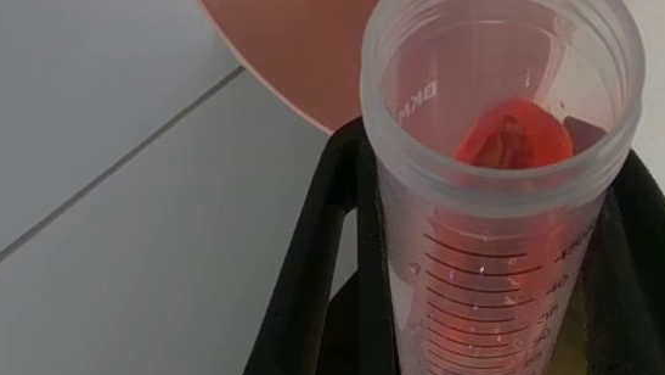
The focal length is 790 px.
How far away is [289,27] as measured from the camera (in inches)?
11.16

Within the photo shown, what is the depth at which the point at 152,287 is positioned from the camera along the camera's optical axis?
1.657 feet

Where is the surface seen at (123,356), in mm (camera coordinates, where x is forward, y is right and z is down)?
(522, -132, 108)

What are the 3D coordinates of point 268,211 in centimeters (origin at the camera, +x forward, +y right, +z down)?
(57.9, -4.5, 1.7)

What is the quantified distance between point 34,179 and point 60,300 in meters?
0.088

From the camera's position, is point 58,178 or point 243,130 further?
point 243,130

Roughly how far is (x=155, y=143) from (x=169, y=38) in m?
0.062

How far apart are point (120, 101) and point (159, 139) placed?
45mm

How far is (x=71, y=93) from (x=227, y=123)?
128mm

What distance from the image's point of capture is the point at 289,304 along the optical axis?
0.091 metres

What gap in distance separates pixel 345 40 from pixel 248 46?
0.035 metres

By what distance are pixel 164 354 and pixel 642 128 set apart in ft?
1.286

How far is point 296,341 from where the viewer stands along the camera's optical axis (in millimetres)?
87

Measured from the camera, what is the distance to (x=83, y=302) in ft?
1.493

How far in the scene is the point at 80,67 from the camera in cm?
36.2

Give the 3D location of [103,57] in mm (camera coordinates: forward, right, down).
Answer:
(371, -103, -60)

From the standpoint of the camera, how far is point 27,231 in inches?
15.29

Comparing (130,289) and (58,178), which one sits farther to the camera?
(130,289)

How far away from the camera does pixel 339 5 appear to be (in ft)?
0.941

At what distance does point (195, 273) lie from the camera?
543 millimetres
